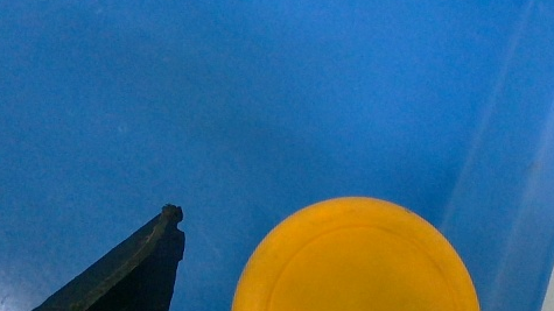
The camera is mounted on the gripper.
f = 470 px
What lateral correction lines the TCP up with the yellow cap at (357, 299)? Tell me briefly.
From here, 0.4 cm to the left.
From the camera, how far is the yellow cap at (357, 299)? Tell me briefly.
7.1 cm.
